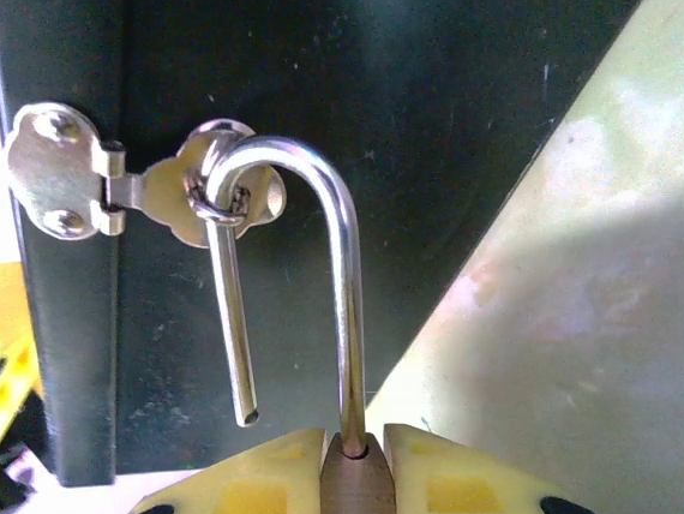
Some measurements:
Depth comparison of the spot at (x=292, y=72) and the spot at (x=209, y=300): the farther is the spot at (x=209, y=300).
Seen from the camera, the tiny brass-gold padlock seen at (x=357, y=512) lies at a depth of seven centimetres.
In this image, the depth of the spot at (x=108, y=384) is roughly eleven centimetres.
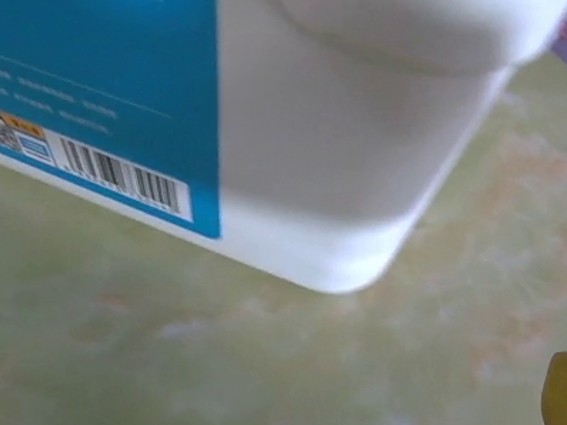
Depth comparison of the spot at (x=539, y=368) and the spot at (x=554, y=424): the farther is the spot at (x=539, y=368).
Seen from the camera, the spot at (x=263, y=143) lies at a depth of twelve centimetres.
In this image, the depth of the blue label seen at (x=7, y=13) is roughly twelve centimetres.
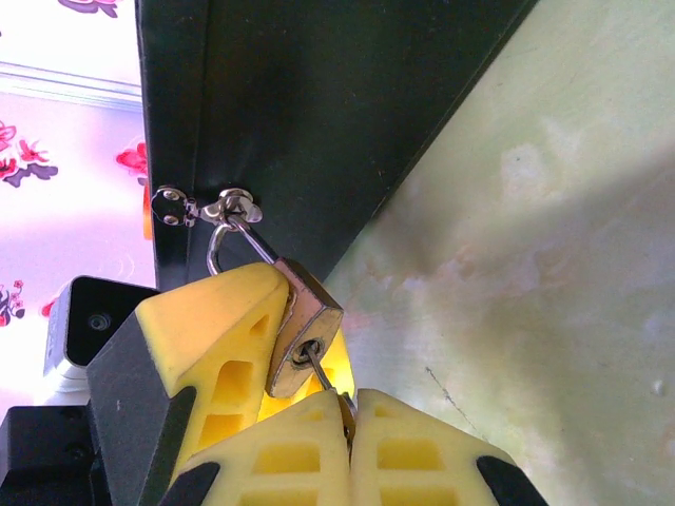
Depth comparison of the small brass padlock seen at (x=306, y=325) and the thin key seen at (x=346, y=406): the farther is the small brass padlock.
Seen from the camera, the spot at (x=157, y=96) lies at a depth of eleven centimetres.
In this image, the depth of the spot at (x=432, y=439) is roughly seven centimetres.
